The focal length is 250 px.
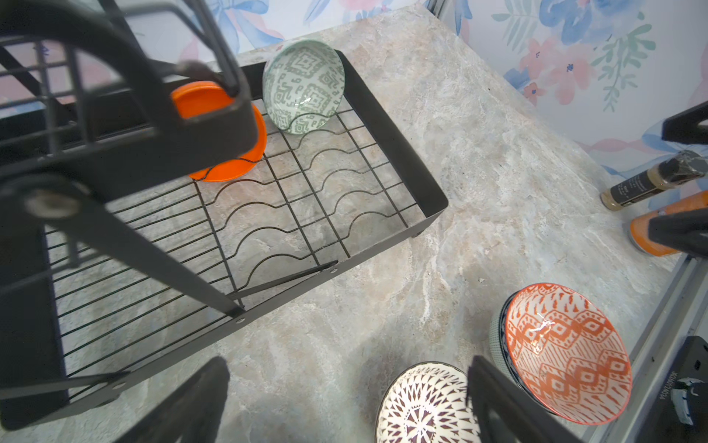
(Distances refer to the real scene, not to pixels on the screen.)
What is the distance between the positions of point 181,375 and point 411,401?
0.772 feet

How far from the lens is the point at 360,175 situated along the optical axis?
374 mm

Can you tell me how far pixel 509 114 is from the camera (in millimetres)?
488

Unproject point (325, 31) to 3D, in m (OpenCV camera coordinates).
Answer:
(-0.045, -0.369, 0.501)

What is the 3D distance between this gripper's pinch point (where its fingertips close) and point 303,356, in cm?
20.1

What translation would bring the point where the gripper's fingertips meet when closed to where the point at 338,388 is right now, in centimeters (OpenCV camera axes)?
(-1.0, 11.1, 17.1)

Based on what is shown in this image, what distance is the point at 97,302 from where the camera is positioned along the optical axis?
259 mm

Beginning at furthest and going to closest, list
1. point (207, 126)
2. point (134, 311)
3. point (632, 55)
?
point (632, 55) → point (134, 311) → point (207, 126)

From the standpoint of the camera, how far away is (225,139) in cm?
7.5

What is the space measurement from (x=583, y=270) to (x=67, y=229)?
1.745 feet

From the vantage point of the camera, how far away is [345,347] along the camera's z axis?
28.1cm

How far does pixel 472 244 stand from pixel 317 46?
326 mm

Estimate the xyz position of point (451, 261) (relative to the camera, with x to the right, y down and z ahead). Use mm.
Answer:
(144, 46, 344)

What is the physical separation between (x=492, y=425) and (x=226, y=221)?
0.31 meters

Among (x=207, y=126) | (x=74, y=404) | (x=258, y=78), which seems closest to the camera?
(x=207, y=126)

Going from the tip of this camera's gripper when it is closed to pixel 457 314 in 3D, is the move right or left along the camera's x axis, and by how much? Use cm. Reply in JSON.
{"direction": "right", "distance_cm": 14.1}

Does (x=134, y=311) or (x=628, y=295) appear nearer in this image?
(x=134, y=311)

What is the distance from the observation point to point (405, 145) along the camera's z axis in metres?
0.32

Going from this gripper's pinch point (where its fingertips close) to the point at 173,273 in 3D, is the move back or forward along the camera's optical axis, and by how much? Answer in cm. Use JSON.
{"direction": "forward", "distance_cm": 1.8}

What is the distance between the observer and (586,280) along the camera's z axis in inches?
14.42

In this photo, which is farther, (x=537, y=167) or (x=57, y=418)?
(x=537, y=167)

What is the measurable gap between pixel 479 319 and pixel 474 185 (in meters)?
0.20

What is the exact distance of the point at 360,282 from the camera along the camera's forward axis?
312mm

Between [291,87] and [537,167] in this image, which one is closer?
[291,87]

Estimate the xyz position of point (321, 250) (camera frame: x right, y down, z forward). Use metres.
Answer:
(-0.034, 0.028, 0.319)

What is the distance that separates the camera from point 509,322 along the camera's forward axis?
287 mm

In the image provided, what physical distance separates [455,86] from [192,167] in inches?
21.85
